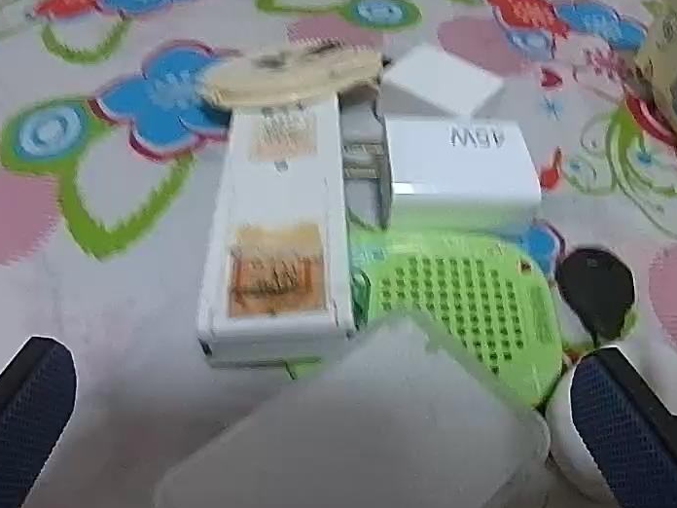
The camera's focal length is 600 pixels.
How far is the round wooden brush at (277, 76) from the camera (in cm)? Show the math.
Physical span ≈ 8.1 cm
Endpoints: (200, 91), (383, 57)
Apparent span = √((383 − 200)² + (91 − 57)²) = 186 px
Distance = focal length × physical span / apparent span = 600 × 8.1 / 186 = 26.1 cm
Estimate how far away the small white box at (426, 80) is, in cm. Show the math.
Physical span ≈ 5.4 cm
Endpoints: (382, 78), (503, 84)
Apparent span = √((503 − 382)² + (84 − 78)²) = 121 px
Distance = focal length × physical span / apparent span = 600 × 5.4 / 121 = 26.8 cm
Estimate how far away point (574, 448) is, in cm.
14.4
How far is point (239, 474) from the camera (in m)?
0.12
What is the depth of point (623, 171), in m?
0.25
